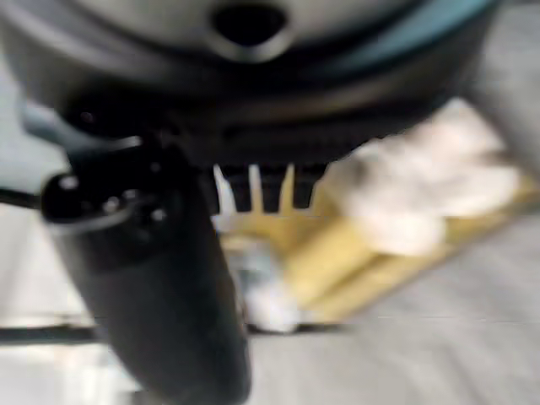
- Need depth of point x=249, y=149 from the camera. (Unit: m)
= 0.066
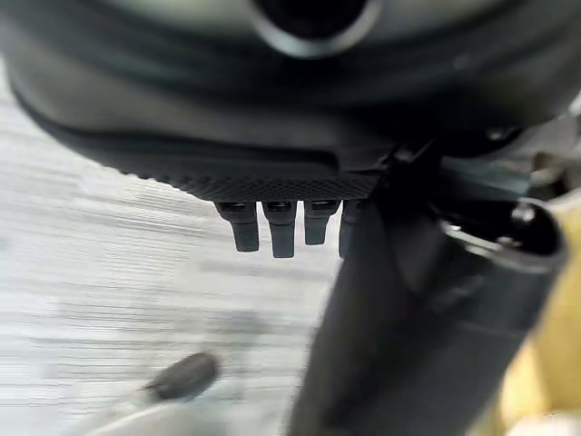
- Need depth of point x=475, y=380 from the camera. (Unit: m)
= 0.061
